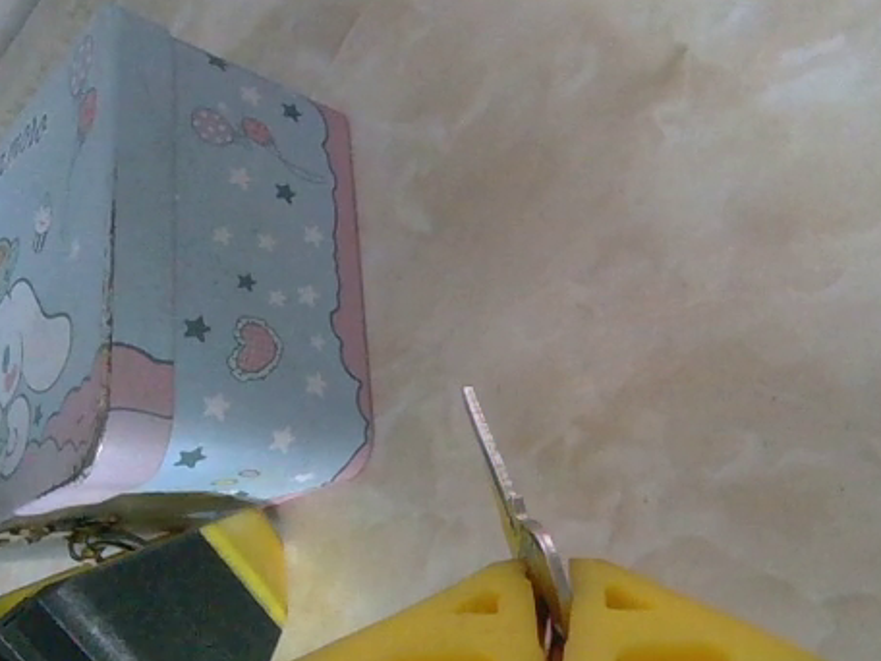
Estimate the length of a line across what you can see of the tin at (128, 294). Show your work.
Real span: about 12.6 cm
Opposite edges: (105, 10), (145, 492)
Span in the image = sqrt((145 - 105)^2 + (492 - 10)^2) = 484 px
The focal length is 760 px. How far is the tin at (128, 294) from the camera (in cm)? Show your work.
Distance from the camera = focal length * real span / span in the image = 760 * 12.6 / 484 = 19.8 cm
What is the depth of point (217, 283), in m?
0.190
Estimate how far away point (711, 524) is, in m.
0.147
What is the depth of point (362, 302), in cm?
22.8
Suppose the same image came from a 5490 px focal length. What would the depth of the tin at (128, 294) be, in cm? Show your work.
Distance from the camera = focal length * real span / span in the image = 5490 * 12.6 / 484 = 142.9 cm
